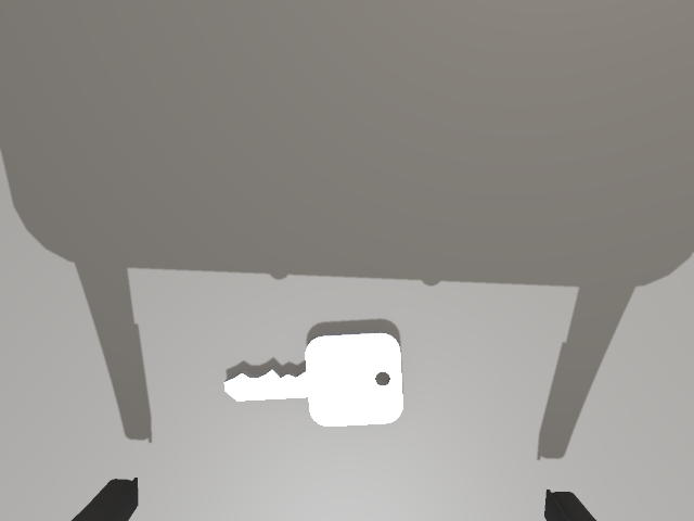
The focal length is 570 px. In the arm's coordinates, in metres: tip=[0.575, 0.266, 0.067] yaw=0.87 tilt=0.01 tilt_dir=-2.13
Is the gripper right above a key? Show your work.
Key: at (336, 379)
Going straight down, the gripper lands at: (342, 470)
Gap right in the picture ~ -0.002 m
Gap up in the picture ~ 0.029 m
Picture right, in the arm's axes = (cos(yaw), sin(yaw)) = (cos(0.87), sin(0.87)) = (0.645, 0.764)
Picture up, in the arm's axes = (-sin(yaw), cos(yaw)) = (-0.764, 0.645)
Move = gap right * picture right + gap up * picture up = -0.002 * (0.645, 0.764) + 0.029 * (-0.764, 0.645) = (-0.023, 0.017) m
Target = tip + move = (0.575, 0.266) + (-0.023, 0.017) = (0.552, 0.283) m
Distance to move = sqrt((-0.023)**2 + 0.017**2) = 0.029 m
Lined up (within 0.02 m)? 0.029 >= 0.02, so no
